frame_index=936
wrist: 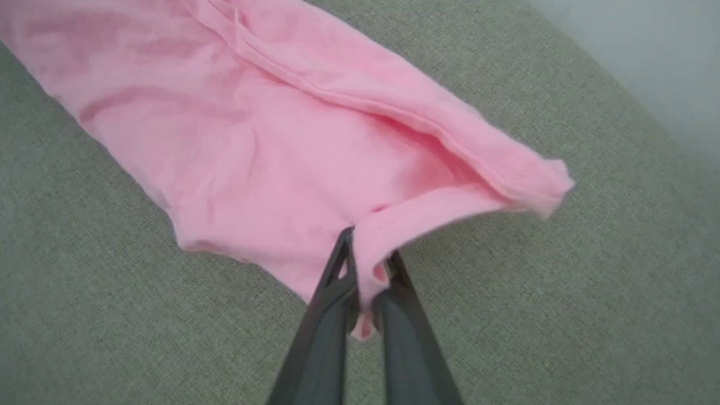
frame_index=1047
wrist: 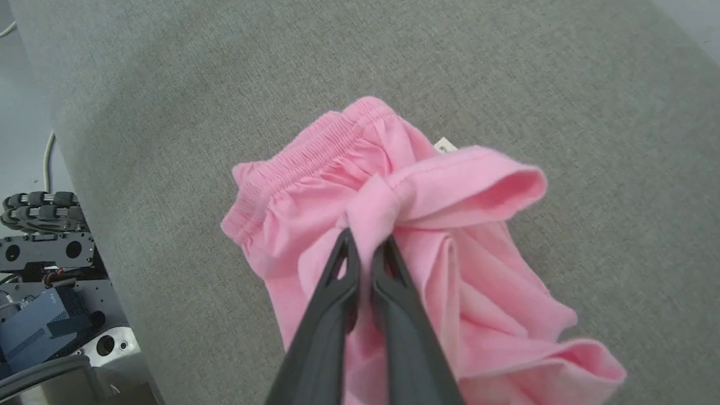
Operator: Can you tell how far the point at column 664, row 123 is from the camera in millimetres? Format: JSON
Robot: {"answer_mm": 215}
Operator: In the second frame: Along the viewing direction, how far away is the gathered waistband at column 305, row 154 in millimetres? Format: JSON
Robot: {"answer_mm": 171}
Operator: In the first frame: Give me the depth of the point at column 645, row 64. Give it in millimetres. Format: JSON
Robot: {"answer_mm": 309}
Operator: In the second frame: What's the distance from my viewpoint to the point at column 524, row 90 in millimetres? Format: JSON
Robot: {"answer_mm": 219}
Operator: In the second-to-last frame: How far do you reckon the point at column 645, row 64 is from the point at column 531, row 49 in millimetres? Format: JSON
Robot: {"answer_mm": 170}
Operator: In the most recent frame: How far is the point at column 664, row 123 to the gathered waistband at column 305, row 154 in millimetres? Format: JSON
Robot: {"answer_mm": 251}
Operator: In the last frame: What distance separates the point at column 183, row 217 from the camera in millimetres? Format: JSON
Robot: {"answer_mm": 228}
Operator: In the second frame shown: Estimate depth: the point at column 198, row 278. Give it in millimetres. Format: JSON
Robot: {"answer_mm": 220}
